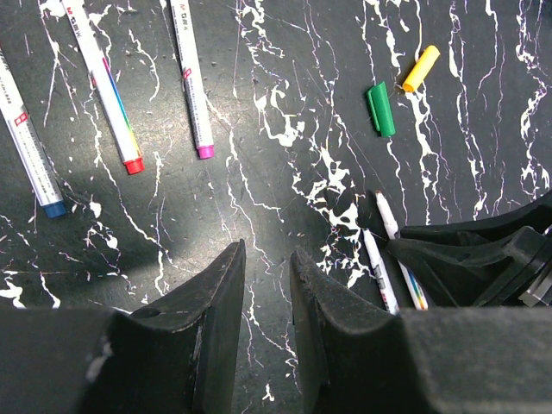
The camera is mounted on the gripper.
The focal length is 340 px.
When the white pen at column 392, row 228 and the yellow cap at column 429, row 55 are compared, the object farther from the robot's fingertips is the yellow cap.
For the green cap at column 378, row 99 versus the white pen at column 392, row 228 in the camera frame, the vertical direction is up.
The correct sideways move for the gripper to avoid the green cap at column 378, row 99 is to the left.
